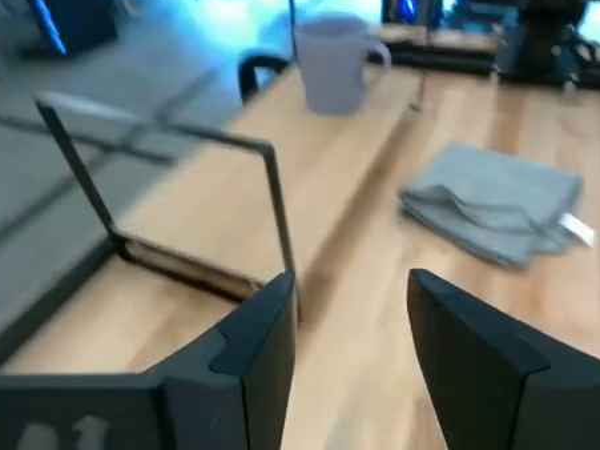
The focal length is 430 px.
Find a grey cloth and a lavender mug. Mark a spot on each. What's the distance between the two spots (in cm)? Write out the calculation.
Grey cloth: at (490, 199), depth ≈ 45.1 cm
Lavender mug: at (342, 57), depth ≈ 48.8 cm
Difference across the image ≈ 22.2 cm
Depth difference = 48.8 − 45.1 = 3.7 cm
Straight-line distance = √(difference across the image² + depth difference²) = √(22.2² + 3.7²) = 22.5 cm
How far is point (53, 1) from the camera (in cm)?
278.6
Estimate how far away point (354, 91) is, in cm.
53.0
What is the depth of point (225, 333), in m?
0.072
